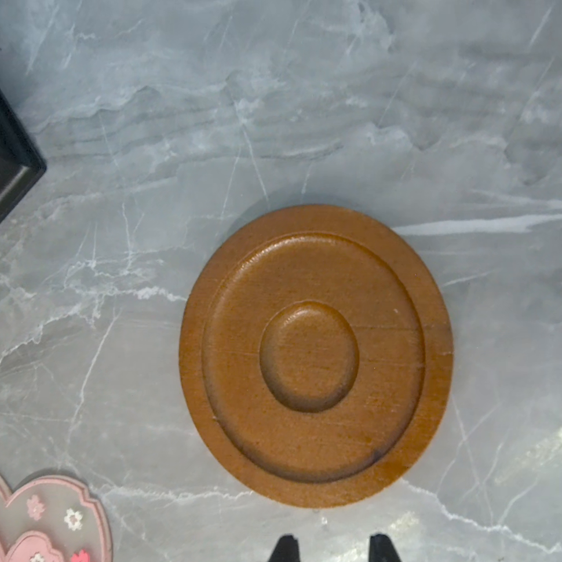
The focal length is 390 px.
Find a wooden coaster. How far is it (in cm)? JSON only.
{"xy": [317, 341], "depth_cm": 15.5}
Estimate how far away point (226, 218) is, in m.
0.171
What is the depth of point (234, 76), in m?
0.171
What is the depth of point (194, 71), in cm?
17.5
